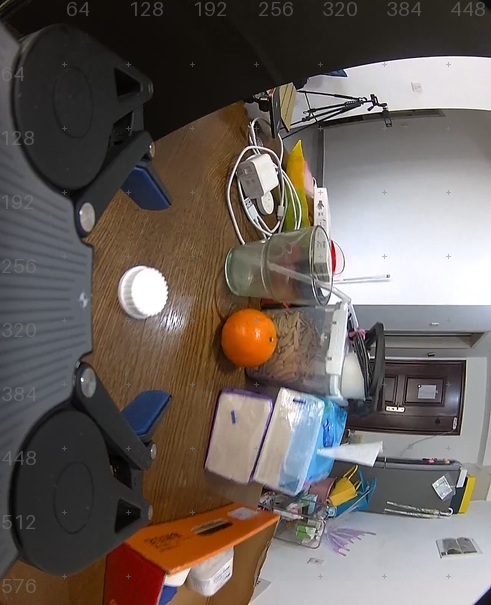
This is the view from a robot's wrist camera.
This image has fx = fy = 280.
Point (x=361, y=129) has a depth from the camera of 325 centimeters.
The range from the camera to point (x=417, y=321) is 256 centimeters.
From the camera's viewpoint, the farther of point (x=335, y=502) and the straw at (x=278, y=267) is point (x=335, y=502).
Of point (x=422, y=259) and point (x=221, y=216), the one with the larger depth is point (x=422, y=259).
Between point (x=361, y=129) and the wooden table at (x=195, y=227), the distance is 422 centimeters.
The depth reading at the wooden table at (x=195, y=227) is 29 centimeters.
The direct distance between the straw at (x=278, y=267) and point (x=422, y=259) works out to 264 centimeters.
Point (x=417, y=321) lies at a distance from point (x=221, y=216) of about 296 centimeters.
